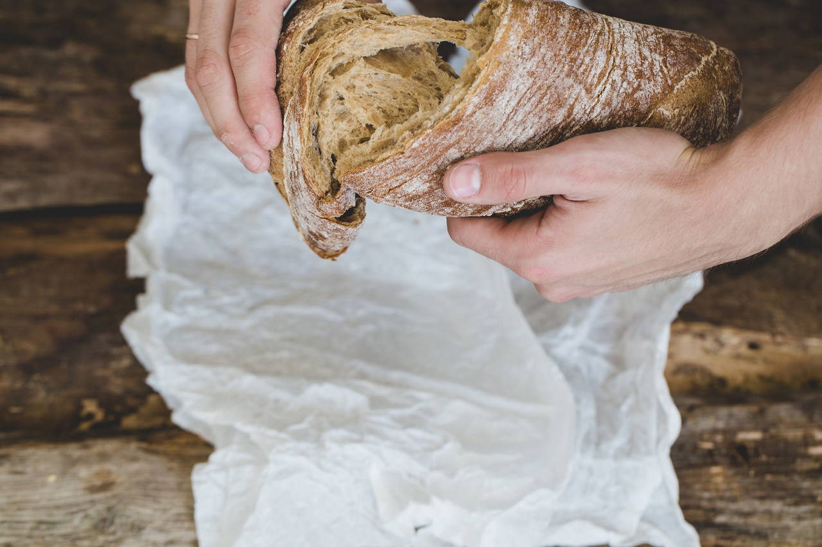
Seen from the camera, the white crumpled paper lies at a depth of 47.3cm.
